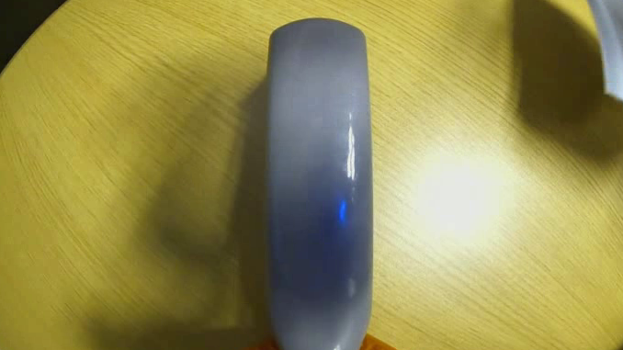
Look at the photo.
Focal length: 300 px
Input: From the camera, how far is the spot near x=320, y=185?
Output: 8.5cm
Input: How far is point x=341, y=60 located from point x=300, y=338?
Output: 10.5cm
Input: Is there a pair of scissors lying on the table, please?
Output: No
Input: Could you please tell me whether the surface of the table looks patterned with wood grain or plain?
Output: Patterned with wood grain
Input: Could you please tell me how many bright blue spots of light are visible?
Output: One
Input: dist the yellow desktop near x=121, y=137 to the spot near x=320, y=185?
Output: 10.4cm
